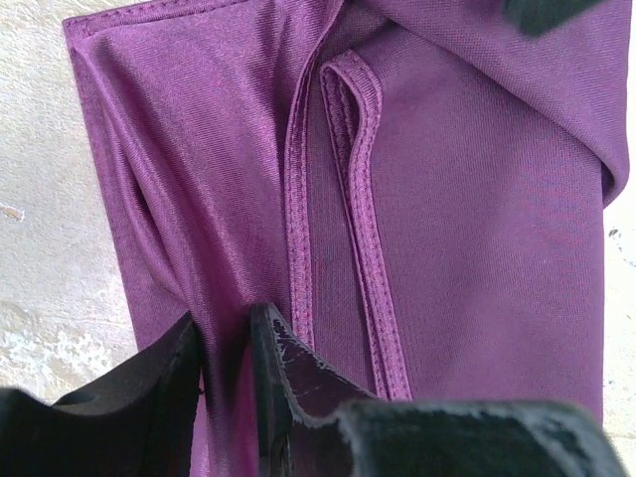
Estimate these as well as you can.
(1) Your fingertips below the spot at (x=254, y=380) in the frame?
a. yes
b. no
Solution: b
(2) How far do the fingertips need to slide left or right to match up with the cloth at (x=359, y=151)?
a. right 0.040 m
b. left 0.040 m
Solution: a
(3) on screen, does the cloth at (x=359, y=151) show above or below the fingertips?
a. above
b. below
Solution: a
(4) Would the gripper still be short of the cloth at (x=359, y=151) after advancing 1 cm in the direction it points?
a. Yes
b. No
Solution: a
